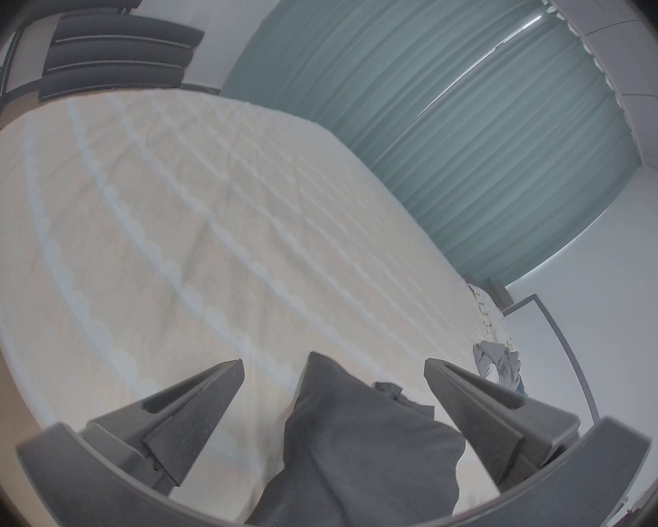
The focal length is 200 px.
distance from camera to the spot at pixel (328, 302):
25.4cm
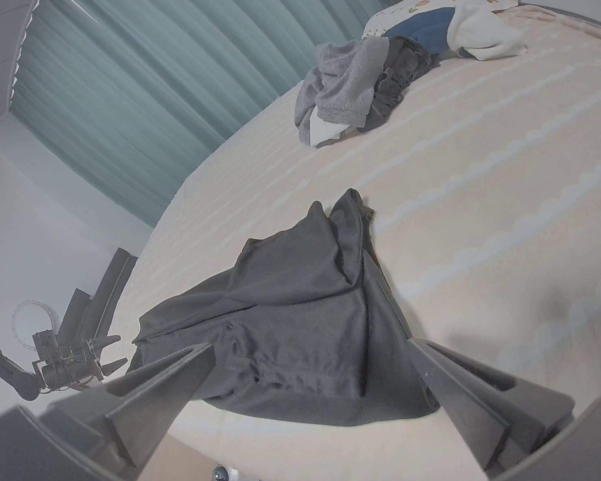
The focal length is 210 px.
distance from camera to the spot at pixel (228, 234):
40.7cm
